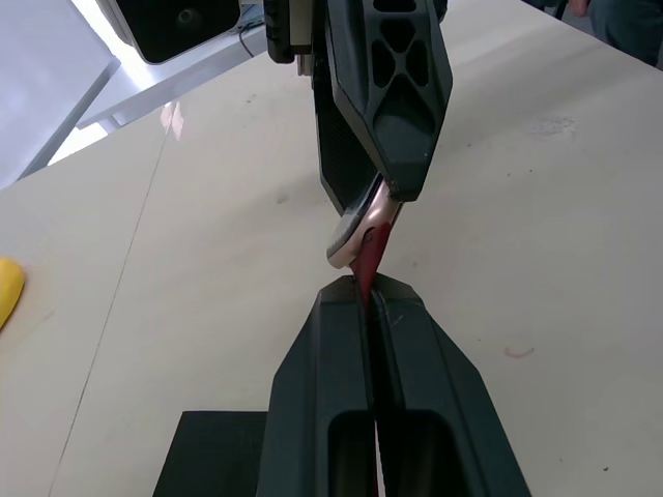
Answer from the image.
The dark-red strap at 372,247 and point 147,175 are 19.8 in apart.
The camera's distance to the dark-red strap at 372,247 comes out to 3.5 in.
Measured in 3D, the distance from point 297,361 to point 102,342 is 12.2 in.
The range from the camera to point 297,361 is 2.7 in.
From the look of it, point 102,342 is 12.5 in from the camera.
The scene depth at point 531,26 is 14.1 in.
